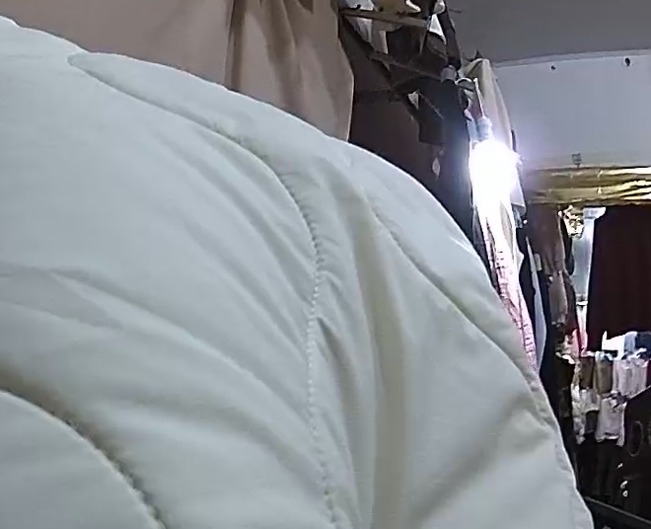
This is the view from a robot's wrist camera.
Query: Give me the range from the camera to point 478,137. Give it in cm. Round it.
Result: Roughly 120 cm from the viewpoint.
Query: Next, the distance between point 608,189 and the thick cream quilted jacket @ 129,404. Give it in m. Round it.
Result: Straight line: 2.98 m.
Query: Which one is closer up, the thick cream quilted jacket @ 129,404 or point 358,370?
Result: Closer: the thick cream quilted jacket @ 129,404
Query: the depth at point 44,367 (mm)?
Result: The depth is 73 mm.
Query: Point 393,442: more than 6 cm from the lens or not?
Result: Yes.
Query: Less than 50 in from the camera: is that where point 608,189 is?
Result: No.
